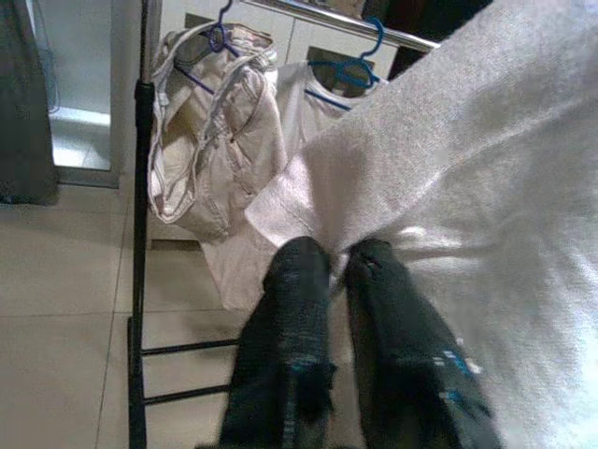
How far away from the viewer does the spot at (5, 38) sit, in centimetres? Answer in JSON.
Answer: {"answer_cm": 98.1}
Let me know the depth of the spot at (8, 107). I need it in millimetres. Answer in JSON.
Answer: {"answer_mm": 1059}
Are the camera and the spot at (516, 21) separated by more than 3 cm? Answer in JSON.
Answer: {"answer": true}
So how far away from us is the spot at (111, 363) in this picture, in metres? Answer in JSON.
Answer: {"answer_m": 0.917}
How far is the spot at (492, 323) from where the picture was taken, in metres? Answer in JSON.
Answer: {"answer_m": 0.085}
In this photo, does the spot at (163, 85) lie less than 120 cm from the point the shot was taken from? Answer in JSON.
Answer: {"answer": true}
